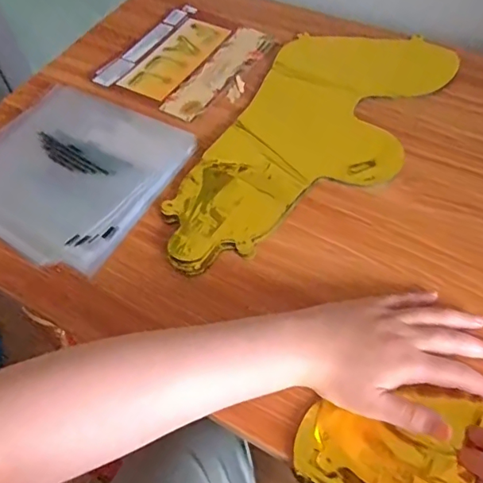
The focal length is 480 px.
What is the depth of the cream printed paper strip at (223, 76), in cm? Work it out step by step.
Edge pixels: (180, 119), (266, 34)
True span ≈ 15.6 cm
Apparent span = √((266 - 180)² + (119 - 34)²) = 121 px
Distance = focal length × true span / apparent span = 480 × 15.6 / 121 = 61.9 cm
